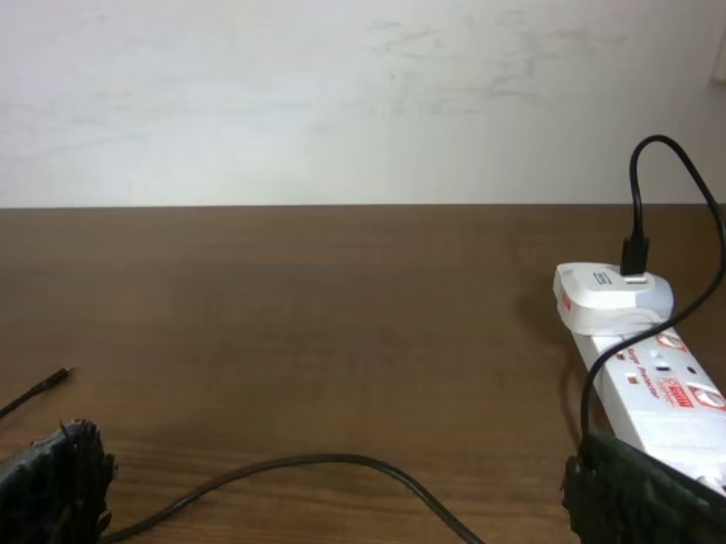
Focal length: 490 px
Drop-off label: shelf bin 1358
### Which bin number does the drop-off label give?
The drop-off label gives bin number 1358.

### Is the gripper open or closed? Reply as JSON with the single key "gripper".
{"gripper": "open"}

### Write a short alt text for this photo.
Black cables and a white power strip lie on a brown wooden surface against a pale wall.

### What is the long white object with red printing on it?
A power strip

### Straight-line distance, the white adapter at pixel (613, 289) to the spot at pixel (318, 460)? (Unit: inches) A rough figure will do. Don't use digits.
nine inches

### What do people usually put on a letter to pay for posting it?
A postage stamp

